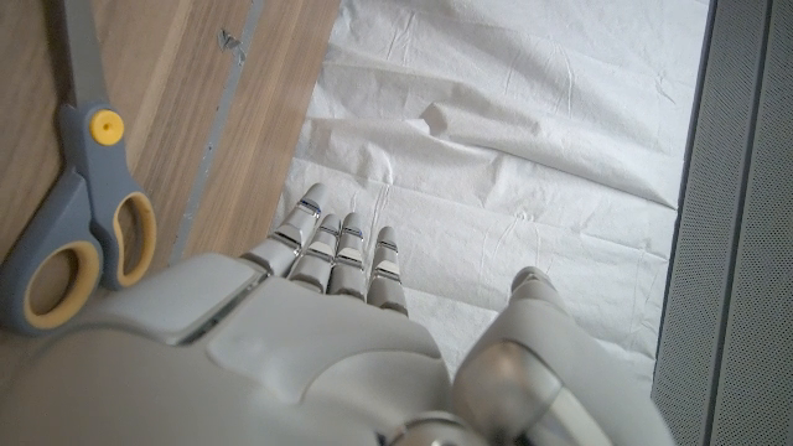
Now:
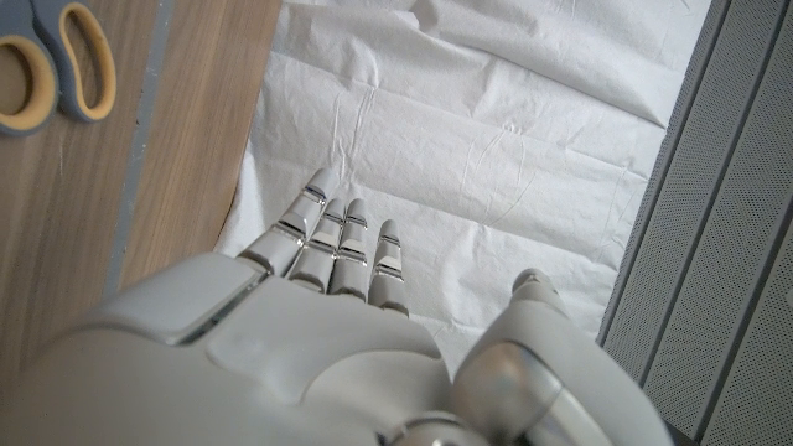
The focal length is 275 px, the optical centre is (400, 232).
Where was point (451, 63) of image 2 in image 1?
[461, 161]
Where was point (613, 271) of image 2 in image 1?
[650, 360]
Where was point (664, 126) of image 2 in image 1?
[674, 208]
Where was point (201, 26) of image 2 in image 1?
[236, 161]
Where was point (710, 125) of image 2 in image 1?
[712, 194]
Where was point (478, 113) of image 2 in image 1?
[490, 203]
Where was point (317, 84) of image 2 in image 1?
[336, 186]
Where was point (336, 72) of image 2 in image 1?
[352, 173]
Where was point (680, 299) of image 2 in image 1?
[724, 379]
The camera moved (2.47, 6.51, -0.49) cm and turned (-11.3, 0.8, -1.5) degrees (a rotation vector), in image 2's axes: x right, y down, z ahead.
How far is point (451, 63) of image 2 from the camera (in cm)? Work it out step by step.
In image 1: (461, 161)
Lens distortion: small, but non-square pixels can throw off triangulation
Estimated depth ≈ 55.3 cm
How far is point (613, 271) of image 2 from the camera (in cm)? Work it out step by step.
In image 1: (650, 360)
Lens distortion: small, but non-square pixels can throw off triangulation
Estimated depth ≈ 68.8 cm
